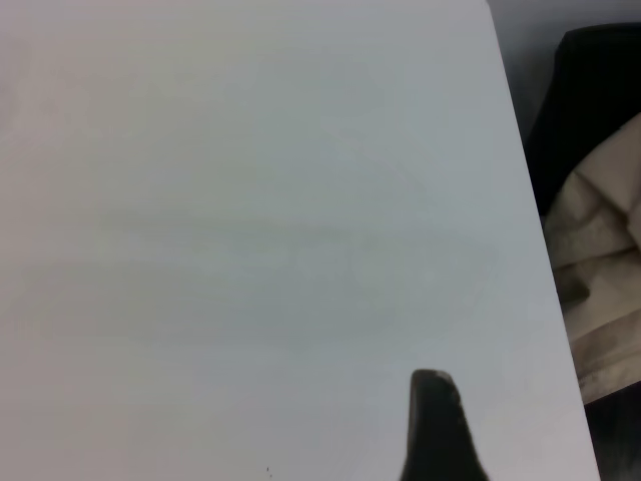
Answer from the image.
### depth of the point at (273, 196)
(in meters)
0.521 meters

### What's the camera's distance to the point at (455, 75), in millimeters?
622 millimeters

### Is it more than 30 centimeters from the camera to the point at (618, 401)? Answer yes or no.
yes

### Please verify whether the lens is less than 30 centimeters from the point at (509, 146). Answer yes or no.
no

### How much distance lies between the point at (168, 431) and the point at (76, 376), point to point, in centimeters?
7.6 centimeters

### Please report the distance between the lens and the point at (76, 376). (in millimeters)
426 millimeters

